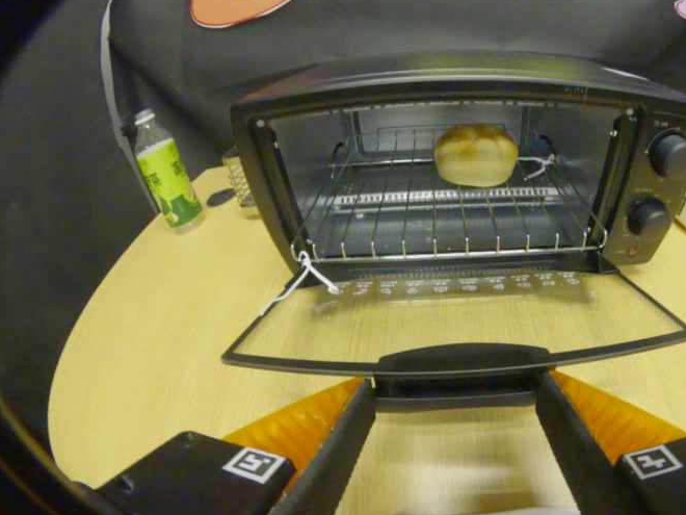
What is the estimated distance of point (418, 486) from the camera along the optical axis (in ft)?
0.516

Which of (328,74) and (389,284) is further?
(389,284)

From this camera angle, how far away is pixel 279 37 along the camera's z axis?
499 millimetres

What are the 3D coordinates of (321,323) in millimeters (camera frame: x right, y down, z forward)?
(-20, 61, 279)

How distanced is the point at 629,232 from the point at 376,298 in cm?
21.8

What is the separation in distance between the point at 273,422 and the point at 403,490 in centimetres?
11.6

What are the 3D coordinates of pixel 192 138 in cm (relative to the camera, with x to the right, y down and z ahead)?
(-35.4, -28.4, 65.7)

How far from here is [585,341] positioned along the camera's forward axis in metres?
0.197

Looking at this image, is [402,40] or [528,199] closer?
[528,199]

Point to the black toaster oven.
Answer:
(467, 172)

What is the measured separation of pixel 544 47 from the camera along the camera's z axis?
0.404 meters

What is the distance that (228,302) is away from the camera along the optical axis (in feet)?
1.072

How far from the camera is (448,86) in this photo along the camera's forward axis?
0.524 feet

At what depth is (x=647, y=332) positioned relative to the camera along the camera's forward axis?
181 millimetres

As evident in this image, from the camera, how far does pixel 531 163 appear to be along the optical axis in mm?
319

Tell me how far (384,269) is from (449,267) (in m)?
0.053

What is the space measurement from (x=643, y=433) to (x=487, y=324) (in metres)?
0.178

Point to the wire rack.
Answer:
(426, 225)

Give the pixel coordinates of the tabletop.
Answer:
(144, 338)

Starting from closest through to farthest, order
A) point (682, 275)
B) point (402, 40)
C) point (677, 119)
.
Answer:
point (677, 119)
point (682, 275)
point (402, 40)
